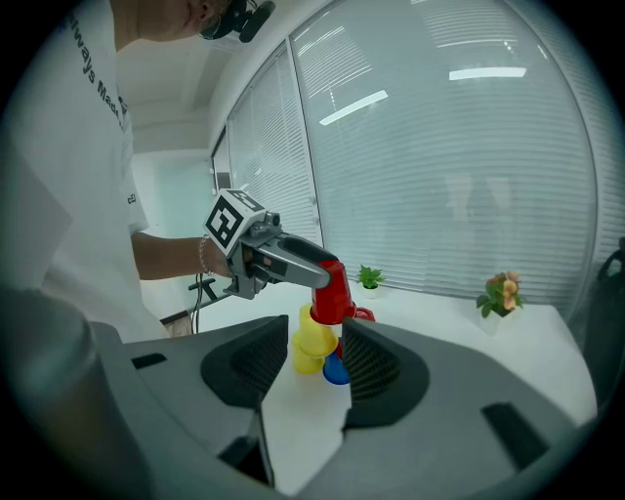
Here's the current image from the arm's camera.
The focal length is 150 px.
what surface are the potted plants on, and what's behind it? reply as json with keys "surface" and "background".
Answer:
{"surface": "white table", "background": "large glass panels with blinds"}
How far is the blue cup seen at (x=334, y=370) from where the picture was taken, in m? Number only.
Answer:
0.217
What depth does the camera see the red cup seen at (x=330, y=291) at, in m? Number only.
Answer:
0.179
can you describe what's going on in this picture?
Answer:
a person in a white t-shirt is using a hand-held gripper to hold a red cup above some other colourful cups on a white table. two small potted plants sit further back, in front of big glass panels with blinds. the dark jaws of another gripper fill the bottom of the view.
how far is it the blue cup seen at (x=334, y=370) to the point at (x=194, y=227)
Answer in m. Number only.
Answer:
2.377
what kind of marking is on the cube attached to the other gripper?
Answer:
it has black and white square patterns that look like fiducial markers.
